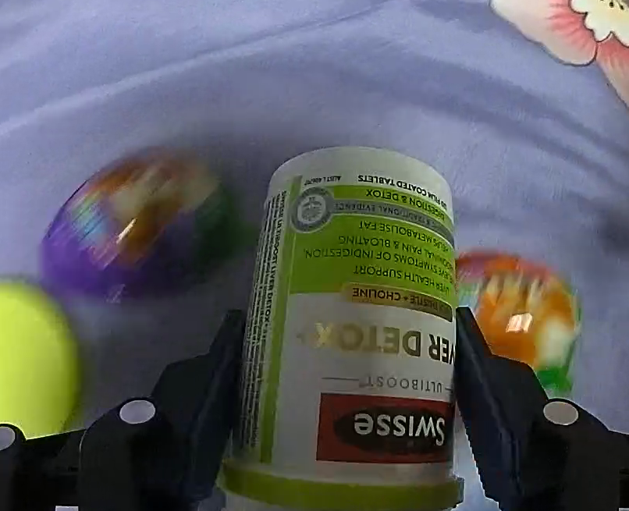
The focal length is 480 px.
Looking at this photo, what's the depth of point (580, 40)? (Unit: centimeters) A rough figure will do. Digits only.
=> 22
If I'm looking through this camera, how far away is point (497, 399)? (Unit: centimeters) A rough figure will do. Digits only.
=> 8
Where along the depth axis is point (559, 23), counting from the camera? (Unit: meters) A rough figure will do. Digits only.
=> 0.22
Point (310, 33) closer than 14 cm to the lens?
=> no
